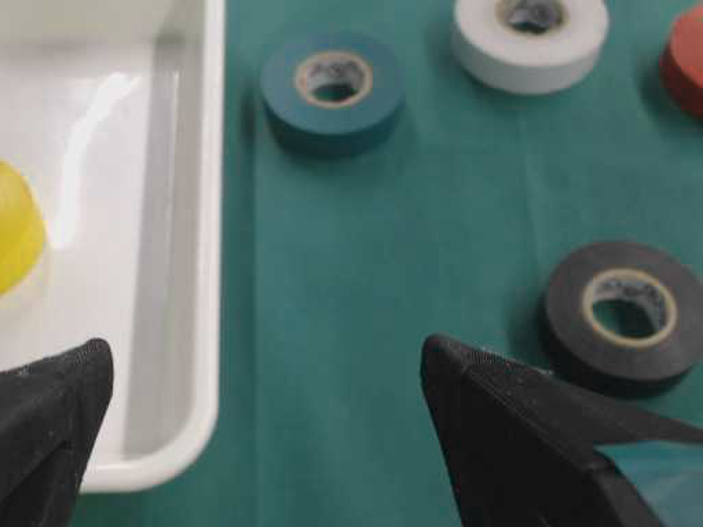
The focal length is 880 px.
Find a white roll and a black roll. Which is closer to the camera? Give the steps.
White roll: at (533, 40), depth ≈ 43.4 cm
Black roll: at (626, 315), depth ≈ 37.5 cm
Compare the depths: 37.5 < 43.4
Closer to the camera: black roll
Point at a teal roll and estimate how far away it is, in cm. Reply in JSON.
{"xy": [334, 92], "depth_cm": 44.6}
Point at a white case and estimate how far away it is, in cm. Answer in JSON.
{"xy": [190, 274], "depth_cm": 36.3}
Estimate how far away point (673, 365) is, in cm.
34.4
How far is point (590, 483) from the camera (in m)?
0.095
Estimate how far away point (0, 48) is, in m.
0.476
